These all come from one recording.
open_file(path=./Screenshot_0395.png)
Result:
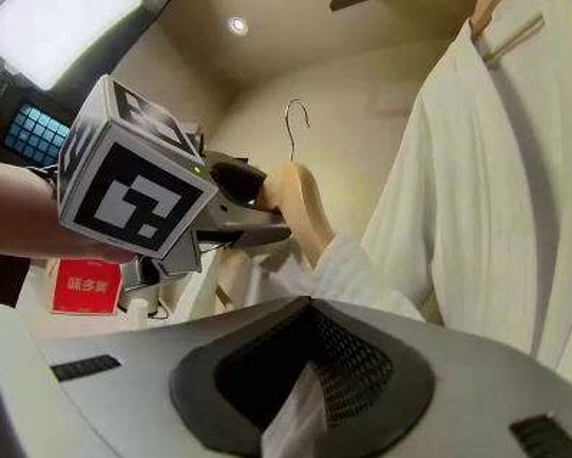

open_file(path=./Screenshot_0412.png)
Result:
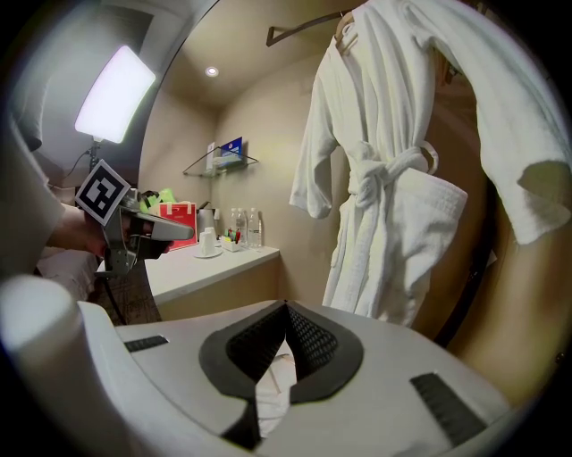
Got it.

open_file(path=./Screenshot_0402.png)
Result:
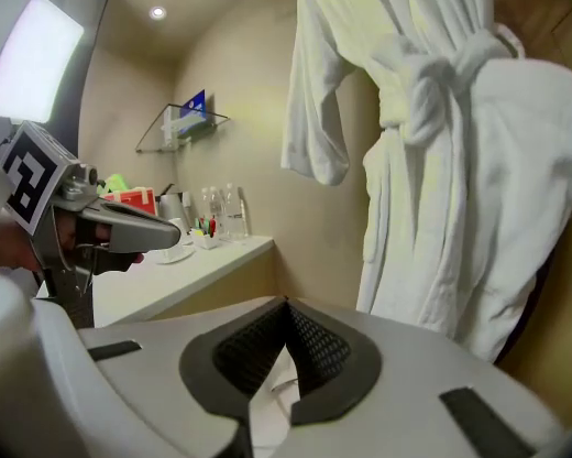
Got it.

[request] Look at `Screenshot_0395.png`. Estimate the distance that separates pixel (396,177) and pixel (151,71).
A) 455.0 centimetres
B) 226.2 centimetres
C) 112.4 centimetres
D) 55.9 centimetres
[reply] C
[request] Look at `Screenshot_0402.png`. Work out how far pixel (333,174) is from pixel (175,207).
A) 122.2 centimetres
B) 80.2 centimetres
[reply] B
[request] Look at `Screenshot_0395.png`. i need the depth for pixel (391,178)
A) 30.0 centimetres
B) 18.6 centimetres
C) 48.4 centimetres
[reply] A
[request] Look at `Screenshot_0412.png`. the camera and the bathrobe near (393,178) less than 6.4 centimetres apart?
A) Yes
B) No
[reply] B
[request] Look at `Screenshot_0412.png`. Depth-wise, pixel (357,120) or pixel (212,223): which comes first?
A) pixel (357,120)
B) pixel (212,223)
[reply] A
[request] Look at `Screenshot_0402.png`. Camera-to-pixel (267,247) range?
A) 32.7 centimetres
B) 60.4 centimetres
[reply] B
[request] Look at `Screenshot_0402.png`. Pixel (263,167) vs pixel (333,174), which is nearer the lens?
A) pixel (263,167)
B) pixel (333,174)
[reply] B
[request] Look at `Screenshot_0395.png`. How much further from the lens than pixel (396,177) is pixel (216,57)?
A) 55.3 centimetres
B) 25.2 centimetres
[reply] A
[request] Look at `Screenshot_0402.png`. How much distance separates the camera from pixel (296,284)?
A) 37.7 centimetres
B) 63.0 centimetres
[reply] B
